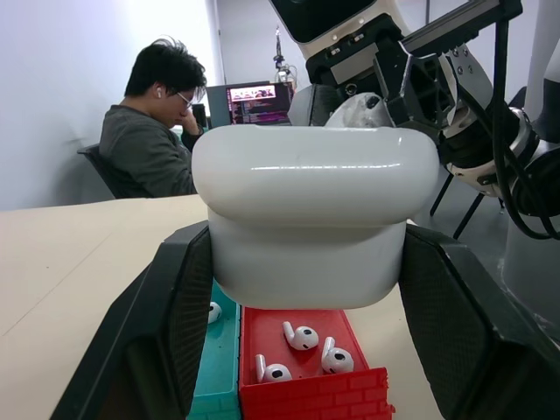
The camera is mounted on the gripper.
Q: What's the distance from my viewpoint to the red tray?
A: 17.0 centimeters.
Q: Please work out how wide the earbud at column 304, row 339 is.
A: 1.7 centimeters.
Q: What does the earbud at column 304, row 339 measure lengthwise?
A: 2.6 centimeters.
